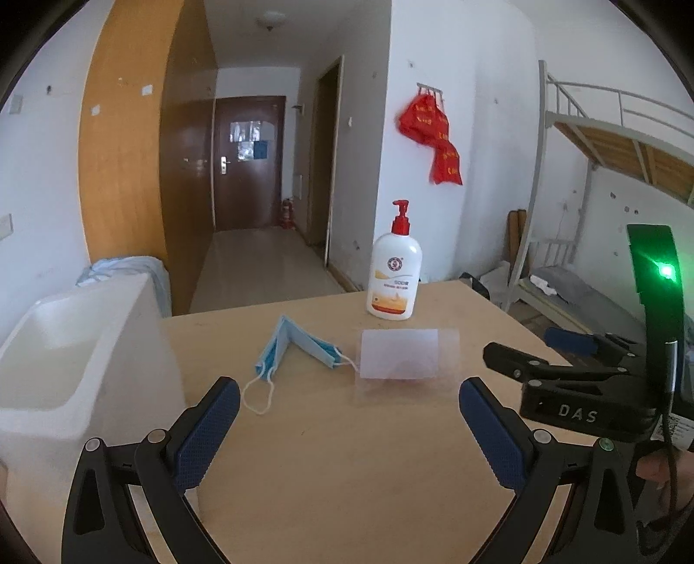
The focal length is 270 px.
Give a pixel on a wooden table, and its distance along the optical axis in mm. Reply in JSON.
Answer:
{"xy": [347, 477], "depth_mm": 210}

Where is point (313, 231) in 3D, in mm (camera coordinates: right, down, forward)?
(-401, -803, 2958)

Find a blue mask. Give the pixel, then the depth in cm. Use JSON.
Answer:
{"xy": [311, 345], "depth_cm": 34.3}

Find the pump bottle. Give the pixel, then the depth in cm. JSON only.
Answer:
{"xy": [394, 277], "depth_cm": 41.2}

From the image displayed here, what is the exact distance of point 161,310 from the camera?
117.3 centimetres

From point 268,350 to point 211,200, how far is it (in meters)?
3.788

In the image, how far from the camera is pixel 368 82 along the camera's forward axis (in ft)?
4.311

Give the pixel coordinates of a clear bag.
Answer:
(405, 362)

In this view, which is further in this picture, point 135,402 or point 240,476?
point 240,476

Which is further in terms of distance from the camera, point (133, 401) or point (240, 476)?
point (240, 476)

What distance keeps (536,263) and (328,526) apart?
6.529 ft

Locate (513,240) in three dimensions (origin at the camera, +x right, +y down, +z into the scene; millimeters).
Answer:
(1491, -560, 2044)

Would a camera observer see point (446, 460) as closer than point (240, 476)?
No

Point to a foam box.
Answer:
[87,369]

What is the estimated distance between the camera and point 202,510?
0.155 m

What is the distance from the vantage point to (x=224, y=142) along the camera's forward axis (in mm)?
2936

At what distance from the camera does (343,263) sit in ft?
7.072

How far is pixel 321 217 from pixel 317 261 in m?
0.554

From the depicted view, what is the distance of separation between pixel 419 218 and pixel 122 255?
1.915 meters

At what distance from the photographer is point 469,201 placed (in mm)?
1758

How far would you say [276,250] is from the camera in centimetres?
292.7

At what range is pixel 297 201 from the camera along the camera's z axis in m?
3.421
